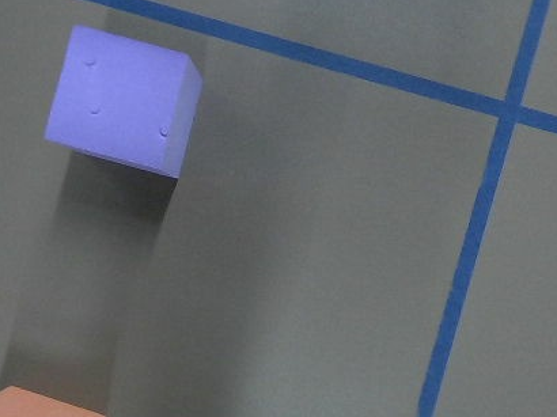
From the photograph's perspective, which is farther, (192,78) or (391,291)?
(391,291)

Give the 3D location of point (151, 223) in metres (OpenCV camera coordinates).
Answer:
(-0.077, 0.009, 0.375)

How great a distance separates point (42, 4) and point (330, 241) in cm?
22.7

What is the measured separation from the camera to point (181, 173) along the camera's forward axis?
377 millimetres

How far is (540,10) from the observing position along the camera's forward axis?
1.254ft

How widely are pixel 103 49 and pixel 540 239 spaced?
0.271 meters

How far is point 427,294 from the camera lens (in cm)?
37.6

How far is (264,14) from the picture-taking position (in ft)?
1.247

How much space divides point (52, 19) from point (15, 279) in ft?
0.523

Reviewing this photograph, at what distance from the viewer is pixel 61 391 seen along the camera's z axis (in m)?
0.371

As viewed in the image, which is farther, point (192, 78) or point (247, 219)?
point (247, 219)

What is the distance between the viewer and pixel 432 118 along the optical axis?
0.379 meters

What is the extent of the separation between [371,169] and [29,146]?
0.681ft

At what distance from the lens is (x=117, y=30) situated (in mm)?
379

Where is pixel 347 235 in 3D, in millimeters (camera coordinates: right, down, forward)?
(41, 16, 377)

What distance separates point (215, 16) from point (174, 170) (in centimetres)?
9.9

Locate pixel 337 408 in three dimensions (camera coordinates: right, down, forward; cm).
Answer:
(3.5, 11.9, 37.3)

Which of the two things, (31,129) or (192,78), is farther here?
(31,129)

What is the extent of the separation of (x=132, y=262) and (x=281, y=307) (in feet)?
0.307

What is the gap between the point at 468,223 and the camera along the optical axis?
1.239ft

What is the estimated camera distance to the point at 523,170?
379mm
